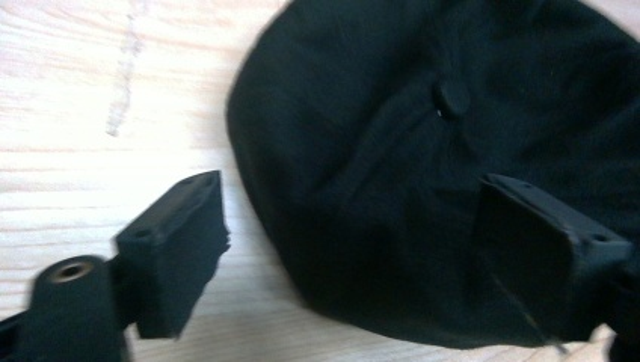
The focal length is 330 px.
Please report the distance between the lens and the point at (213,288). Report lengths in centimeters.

Roughly 14.4 centimeters from the viewpoint.

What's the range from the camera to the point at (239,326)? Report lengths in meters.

It's roughly 0.140 meters from the lens.

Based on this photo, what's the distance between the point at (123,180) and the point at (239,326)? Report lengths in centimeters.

Roughly 8.9 centimeters in a straight line.

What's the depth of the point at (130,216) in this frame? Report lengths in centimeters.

15.0 centimeters from the camera.

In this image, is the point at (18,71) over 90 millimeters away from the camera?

yep

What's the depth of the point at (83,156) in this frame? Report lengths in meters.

Depth: 0.159 meters.

